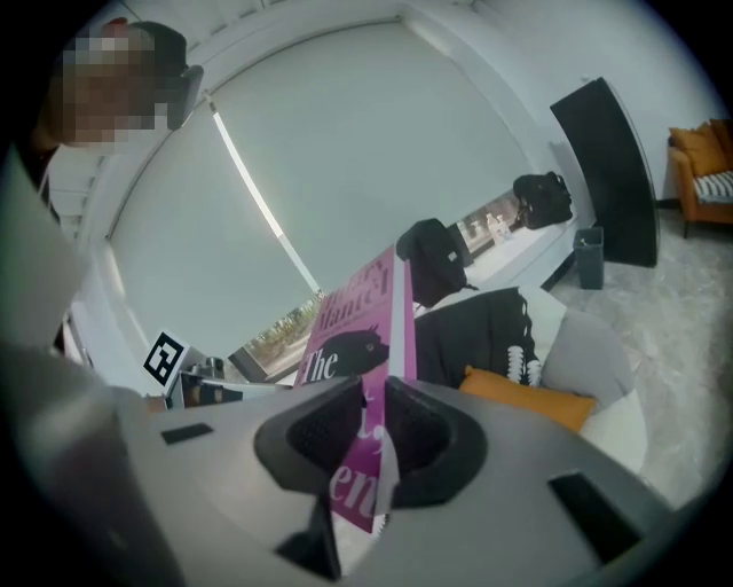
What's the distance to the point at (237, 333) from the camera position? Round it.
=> 94 cm.
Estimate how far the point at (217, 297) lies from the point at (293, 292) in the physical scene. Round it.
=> 56 cm.
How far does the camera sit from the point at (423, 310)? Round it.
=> 88 cm.
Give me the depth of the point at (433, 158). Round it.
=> 81 cm.
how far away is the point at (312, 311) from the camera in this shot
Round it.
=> 112 cm.
